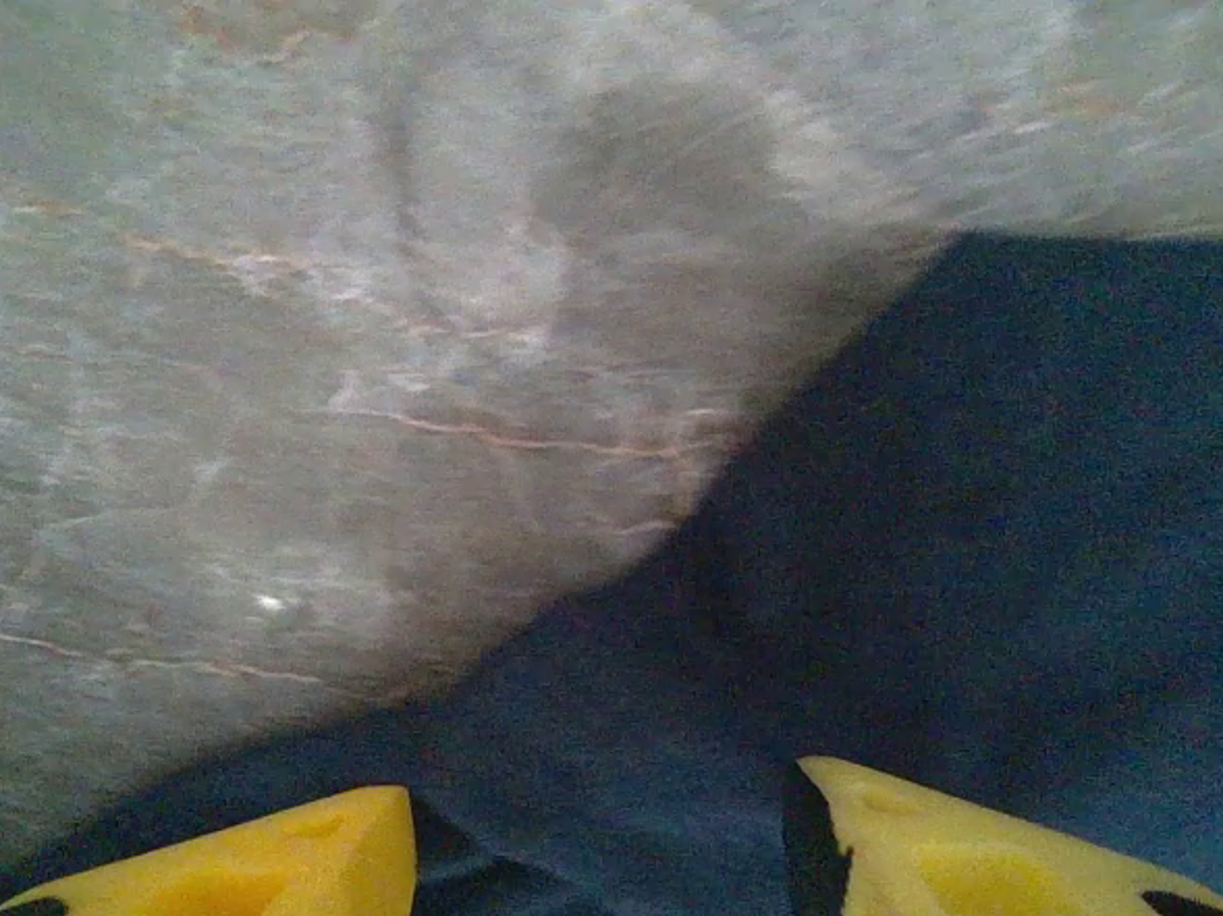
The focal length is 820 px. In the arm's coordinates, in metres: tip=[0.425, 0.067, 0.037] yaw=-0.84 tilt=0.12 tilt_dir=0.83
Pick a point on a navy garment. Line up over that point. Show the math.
Navy garment: pixel (972, 572)
Spot straight below the gripper: (598, 702)
Offset right in the picture ≈ 0.048 m
Offset up in the picture ≈ 0.019 m
Picture right, in the arm's axes = (cos(yaw), sin(yaw)) = (cos(-0.84), sin(-0.84)) = (0.667, -0.745)
Picture up, in the arm's axes = (-sin(yaw), cos(yaw)) = (0.745, 0.667)
Move = offset right * picture right + offset up * picture up = 0.048 * (0.667, -0.745) + 0.019 * (0.745, 0.667) = (0.046, -0.023) m
Target = tip + move = (0.425, 0.067) + (0.046, -0.023) = (0.471, 0.044) m
Length of the move = sqrt(0.046^2 + (-0.023)^2) = 0.051 m
Lined up to begin with (within 0.02 m)? 0.051 >= 0.02, so no
